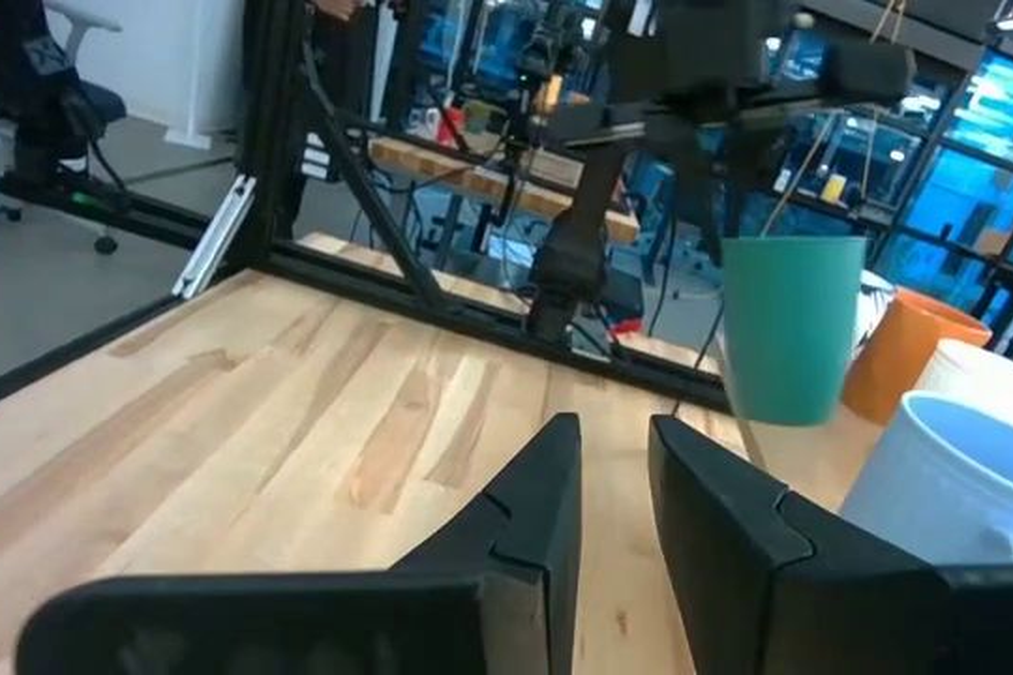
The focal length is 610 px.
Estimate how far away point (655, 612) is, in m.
0.430
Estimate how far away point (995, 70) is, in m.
4.464
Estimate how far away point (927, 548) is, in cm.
22.5
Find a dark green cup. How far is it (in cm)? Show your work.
Position in the image: (792, 274)
Edge pixels: (726, 330), (852, 330)
Apparent span = 852 - 726 = 126 px
Actual span ≈ 6.5 cm
Depth = focal length · actual span / apparent span = 610 · 6.5 / 126 = 31.5 cm
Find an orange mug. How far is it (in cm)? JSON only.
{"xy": [922, 319], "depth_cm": 44.9}
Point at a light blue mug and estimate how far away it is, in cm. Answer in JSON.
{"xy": [980, 497], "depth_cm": 21.2}
